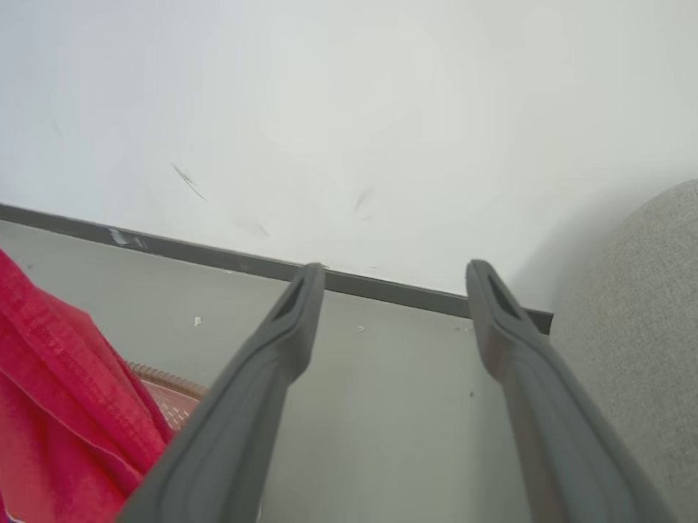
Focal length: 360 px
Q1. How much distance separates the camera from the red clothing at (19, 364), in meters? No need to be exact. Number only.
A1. 0.20

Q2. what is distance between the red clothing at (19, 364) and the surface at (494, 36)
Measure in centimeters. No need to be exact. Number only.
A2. 39

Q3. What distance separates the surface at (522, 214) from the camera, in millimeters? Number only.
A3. 391

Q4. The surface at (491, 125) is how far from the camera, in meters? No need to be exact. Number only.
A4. 0.33

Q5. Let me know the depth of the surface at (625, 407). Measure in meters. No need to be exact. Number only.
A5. 0.22

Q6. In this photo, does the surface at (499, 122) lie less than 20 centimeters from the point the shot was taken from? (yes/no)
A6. No.

